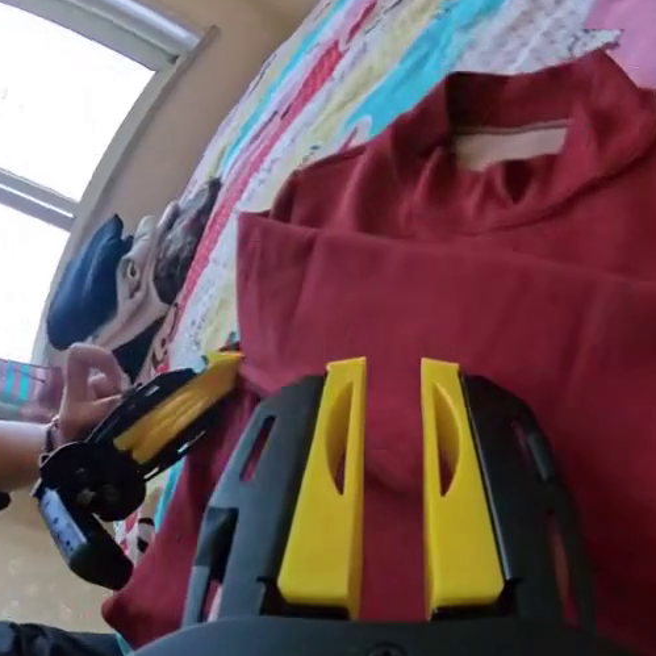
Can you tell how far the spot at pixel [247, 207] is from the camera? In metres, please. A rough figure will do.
0.51 metres
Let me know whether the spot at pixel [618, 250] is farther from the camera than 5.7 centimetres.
yes
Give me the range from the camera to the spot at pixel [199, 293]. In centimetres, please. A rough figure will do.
55 centimetres
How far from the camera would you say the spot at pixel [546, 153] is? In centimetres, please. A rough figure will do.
16 centimetres
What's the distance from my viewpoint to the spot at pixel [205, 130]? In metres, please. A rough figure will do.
1.42 metres
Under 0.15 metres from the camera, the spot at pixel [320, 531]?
yes
